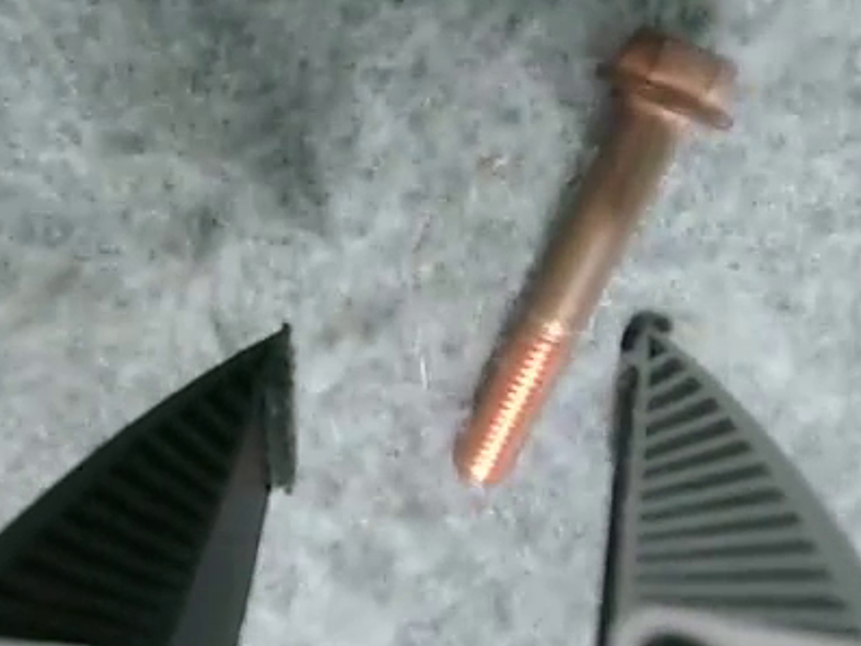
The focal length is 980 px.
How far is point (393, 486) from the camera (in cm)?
15.9
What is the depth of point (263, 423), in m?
0.120
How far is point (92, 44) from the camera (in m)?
0.127
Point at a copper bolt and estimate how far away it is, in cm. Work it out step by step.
Pixel: (595, 250)
Opposite edges: (475, 393), (694, 46)
Apparent span = √((694 - 475)² + (393 - 46)²) = 410 px
Physical span ≈ 6.2 cm
Distance = focal length · physical span / apparent span = 980 · 6.2 / 410 = 14.8 cm
